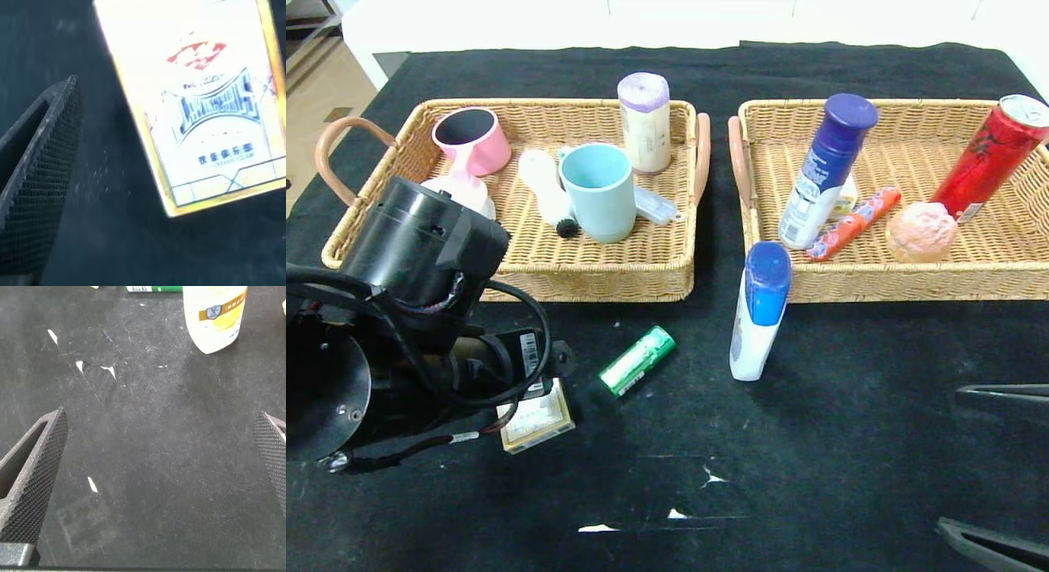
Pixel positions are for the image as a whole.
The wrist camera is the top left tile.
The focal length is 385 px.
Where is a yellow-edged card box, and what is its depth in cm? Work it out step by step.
Pixel: (201, 80)
Opposite edges: (129, 107), (281, 65)
Size in pixels = √((281 - 129)² + (107 - 65)²) = 158 px
Physical size ≈ 6.2 cm
Distance from the camera = focal length · physical size / size in pixels = 385 · 6.2 / 158 = 15.1 cm
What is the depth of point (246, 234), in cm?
18.6
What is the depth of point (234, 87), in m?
0.150
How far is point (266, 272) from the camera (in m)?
0.192
